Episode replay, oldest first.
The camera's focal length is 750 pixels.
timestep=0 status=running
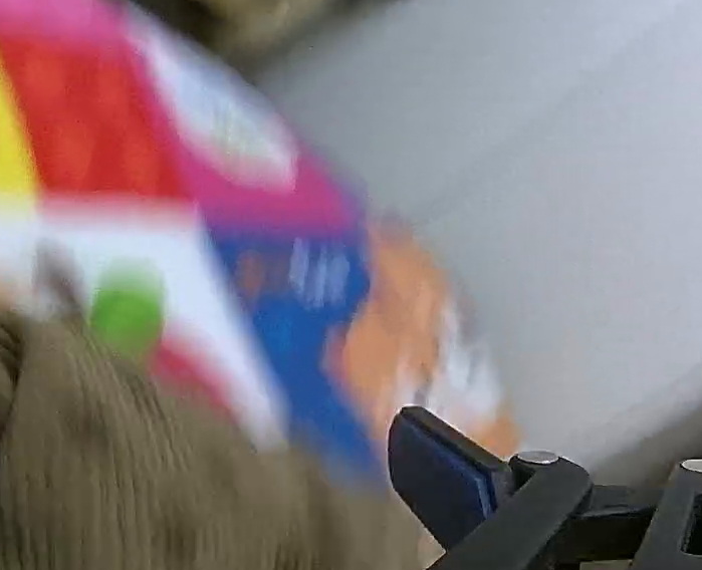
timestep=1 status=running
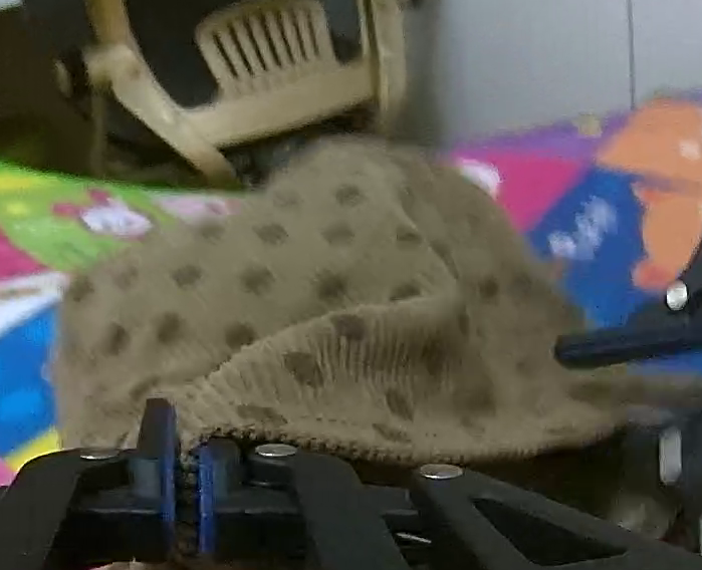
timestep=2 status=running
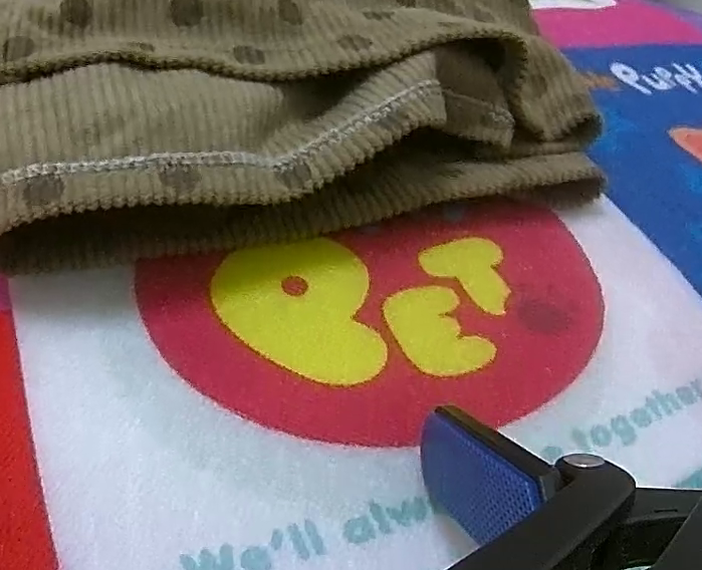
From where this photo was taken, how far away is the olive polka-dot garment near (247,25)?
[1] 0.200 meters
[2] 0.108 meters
[1] 0.200 meters

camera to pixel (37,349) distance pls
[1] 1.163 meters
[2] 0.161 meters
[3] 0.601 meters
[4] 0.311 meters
[2] 0.161 meters

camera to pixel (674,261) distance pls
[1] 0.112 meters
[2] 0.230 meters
[2] 0.230 meters

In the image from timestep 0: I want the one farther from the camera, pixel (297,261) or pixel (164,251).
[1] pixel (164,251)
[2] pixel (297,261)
[2] pixel (297,261)

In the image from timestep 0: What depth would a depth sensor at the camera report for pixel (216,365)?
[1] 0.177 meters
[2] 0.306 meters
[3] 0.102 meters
[2] 0.306 meters

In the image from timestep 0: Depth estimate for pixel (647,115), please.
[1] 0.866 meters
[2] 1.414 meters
[1] 0.866 meters

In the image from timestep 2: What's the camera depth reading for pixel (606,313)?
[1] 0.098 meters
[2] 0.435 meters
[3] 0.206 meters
[3] 0.206 meters

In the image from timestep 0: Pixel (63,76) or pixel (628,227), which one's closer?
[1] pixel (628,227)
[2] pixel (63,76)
[2] pixel (63,76)

